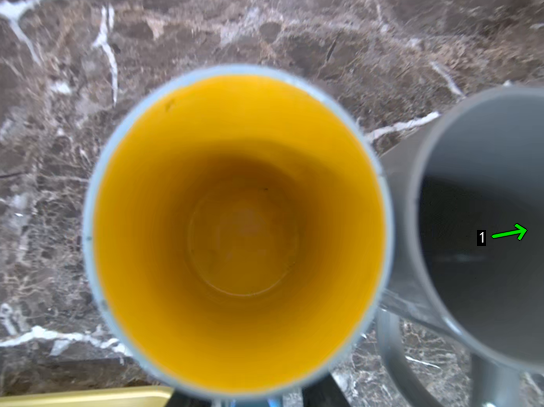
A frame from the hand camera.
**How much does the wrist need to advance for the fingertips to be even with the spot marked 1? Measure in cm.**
Estimated 3.5 cm.

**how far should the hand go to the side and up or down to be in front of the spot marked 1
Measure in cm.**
I'd say 11.6 cm to the right and 3.3 cm up.

